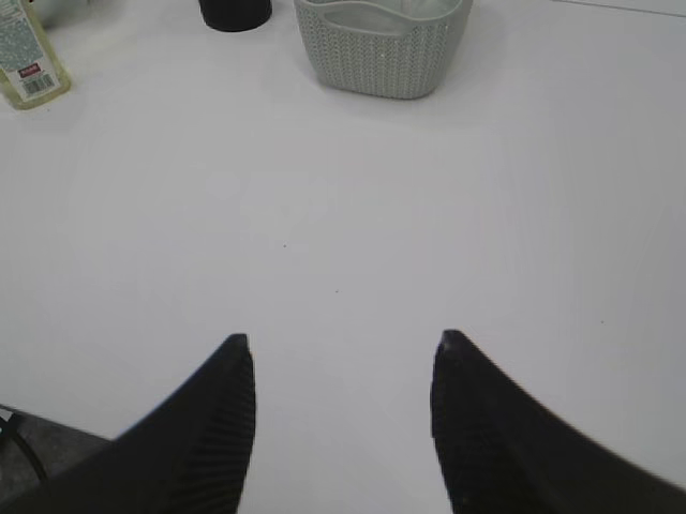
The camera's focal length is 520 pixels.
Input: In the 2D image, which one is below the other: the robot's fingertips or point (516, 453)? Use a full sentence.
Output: Point (516, 453) appears below the robot's fingertips in the 2D image.
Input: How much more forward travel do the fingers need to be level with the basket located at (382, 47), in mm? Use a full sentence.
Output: In the gripper's forward direction, the gap from the tips to the basket located at (382, 47) measures 378 mm.
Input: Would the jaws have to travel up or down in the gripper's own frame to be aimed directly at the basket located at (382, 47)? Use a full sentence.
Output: For pointing at the basket located at (382, 47), the required vertical shift in gripper coordinates is up.
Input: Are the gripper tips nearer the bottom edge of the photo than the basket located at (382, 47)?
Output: Yes.
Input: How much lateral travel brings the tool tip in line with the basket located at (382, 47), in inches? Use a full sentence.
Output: The off-center distance of the basket located at (382, 47) from the gripper centerline is 1.7 in right.
